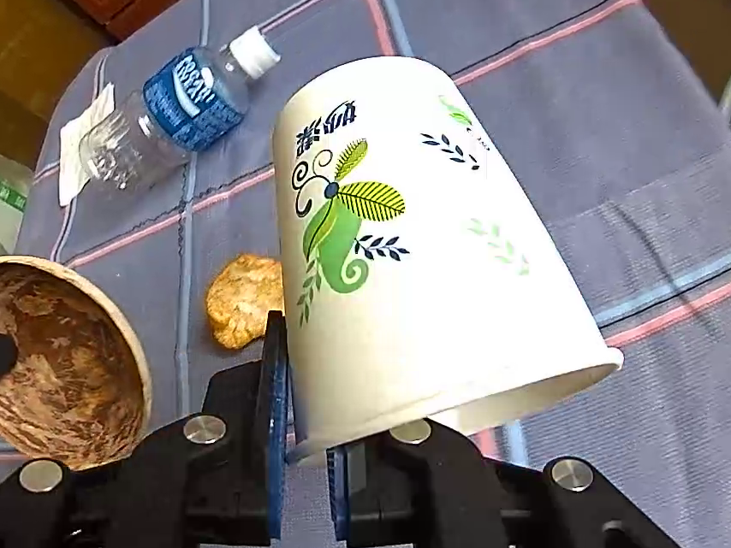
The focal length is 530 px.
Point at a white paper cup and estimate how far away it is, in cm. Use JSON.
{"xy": [413, 262], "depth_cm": 10.1}
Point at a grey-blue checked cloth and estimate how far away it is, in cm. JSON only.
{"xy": [610, 126], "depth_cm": 21.8}
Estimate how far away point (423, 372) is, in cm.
8.5
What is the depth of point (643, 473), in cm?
14.5
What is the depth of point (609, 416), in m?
0.164
